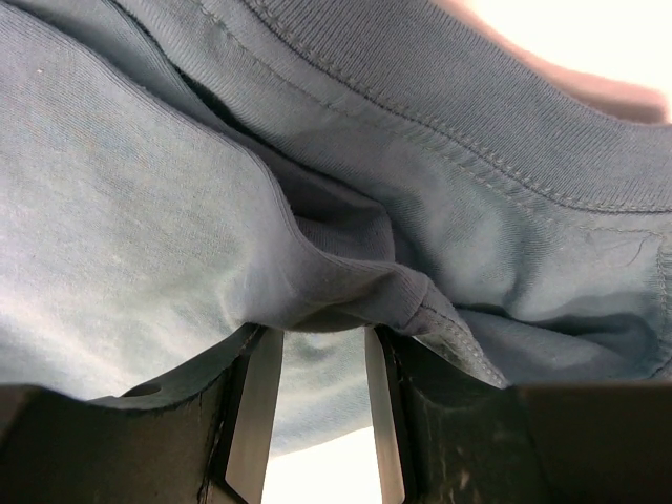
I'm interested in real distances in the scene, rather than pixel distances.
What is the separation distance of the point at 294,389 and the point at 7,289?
4.42 inches

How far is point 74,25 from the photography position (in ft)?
0.310

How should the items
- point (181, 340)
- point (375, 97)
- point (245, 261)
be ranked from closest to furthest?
point (375, 97) < point (245, 261) < point (181, 340)

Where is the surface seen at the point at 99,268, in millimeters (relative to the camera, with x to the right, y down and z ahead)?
(-80, 4, 138)

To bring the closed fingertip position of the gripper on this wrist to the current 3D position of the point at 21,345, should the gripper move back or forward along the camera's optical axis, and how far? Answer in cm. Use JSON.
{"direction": "forward", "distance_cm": 2.6}

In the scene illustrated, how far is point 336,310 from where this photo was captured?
4.83 inches

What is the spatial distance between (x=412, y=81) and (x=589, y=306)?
97 millimetres

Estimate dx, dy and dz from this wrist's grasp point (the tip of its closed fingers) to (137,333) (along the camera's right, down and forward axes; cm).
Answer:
(-7.4, 1.2, 1.3)

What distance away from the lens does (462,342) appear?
0.416ft

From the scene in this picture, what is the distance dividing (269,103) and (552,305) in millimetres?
108

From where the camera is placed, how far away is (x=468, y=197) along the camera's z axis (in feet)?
0.381

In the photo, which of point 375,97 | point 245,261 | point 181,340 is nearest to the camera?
point 375,97

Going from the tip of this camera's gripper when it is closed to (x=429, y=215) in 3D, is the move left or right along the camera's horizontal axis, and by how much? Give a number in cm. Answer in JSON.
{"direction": "right", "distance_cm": 3.2}

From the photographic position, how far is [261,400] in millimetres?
103

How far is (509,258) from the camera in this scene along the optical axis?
127 mm

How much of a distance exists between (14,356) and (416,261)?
6.99 inches

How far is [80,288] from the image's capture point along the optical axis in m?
0.145

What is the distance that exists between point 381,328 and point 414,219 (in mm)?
33

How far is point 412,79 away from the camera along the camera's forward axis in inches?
3.72

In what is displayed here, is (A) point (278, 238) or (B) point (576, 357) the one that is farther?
(B) point (576, 357)

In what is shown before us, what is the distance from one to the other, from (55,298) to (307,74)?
0.125 meters

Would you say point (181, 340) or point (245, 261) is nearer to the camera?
point (245, 261)

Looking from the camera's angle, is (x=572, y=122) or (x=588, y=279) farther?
(x=588, y=279)

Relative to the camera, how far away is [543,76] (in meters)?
0.093

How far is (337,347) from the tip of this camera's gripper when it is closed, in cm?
1.7

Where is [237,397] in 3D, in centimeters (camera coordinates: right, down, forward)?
(-1.9, 2.7, 7.9)

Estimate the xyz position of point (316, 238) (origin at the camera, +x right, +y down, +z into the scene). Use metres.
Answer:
(-0.006, -0.005, 0.115)
